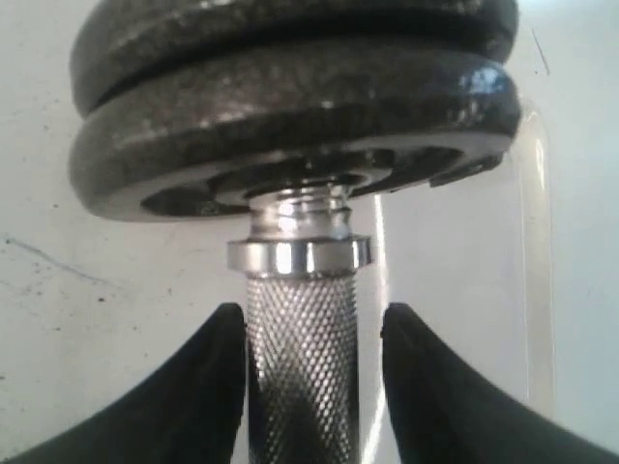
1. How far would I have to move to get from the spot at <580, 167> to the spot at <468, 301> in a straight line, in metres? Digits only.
0.188
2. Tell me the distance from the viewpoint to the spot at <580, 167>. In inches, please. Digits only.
14.3
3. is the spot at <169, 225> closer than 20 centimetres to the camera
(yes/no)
Yes
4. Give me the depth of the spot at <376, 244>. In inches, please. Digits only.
7.8
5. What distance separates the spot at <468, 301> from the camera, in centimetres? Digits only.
24.7
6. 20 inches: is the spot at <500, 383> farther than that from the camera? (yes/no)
No
